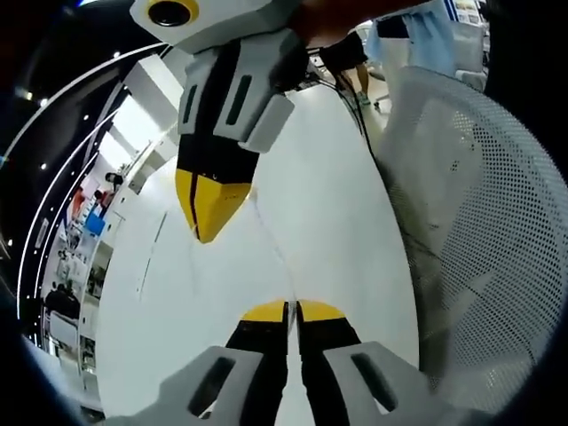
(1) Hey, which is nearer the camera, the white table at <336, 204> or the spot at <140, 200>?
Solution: Weighing the white table at <336, 204> against the spot at <140, 200> for camera distance, the nearer is the white table at <336, 204>.
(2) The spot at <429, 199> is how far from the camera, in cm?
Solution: The spot at <429, 199> has a depth from the camera of 17 cm.
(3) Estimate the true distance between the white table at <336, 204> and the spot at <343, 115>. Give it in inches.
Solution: From the white table at <336, 204> to the spot at <343, 115> it is 10 in.
